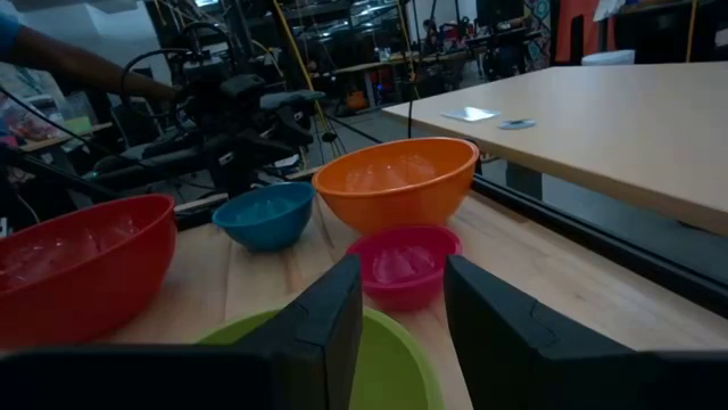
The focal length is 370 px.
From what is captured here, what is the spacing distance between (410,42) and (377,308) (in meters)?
4.263

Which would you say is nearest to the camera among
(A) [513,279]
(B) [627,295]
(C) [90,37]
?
(B) [627,295]

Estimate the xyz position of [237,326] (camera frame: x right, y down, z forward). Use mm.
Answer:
(-92, 86, 262)

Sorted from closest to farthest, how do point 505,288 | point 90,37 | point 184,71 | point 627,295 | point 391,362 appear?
point 505,288 < point 391,362 < point 627,295 < point 184,71 < point 90,37

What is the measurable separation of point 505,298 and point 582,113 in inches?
31.39

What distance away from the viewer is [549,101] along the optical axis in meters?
0.886

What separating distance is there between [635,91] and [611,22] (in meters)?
3.021

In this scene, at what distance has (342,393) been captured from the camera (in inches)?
3.13

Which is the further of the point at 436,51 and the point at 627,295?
the point at 436,51

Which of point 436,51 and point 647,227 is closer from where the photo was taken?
point 647,227

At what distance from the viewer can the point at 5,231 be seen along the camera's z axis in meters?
0.568

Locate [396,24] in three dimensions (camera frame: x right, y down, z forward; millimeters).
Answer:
(357, -2191, 4450)

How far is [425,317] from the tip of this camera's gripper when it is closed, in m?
0.253

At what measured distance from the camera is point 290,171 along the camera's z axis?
2.884 feet

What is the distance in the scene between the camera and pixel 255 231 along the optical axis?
49.3 cm

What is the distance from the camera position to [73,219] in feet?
1.637

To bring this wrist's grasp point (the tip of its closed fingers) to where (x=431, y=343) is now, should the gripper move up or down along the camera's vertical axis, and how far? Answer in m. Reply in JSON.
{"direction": "down", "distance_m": 0.098}

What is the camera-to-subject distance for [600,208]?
459 mm

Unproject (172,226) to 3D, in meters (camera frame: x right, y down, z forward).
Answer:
(-0.228, 0.024, 0.431)

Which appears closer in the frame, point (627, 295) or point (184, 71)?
point (627, 295)

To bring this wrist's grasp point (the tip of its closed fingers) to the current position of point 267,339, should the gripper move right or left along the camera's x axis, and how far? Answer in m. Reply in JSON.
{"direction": "left", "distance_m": 0.027}

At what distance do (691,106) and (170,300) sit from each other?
87.8 cm

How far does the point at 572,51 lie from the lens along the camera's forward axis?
11.316 ft

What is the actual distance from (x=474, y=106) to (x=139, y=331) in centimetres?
91.8

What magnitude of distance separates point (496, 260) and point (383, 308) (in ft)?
0.455

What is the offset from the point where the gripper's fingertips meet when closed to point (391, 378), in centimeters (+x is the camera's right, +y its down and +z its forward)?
(0.4, 8.5, 11.1)

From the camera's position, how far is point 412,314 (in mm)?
349
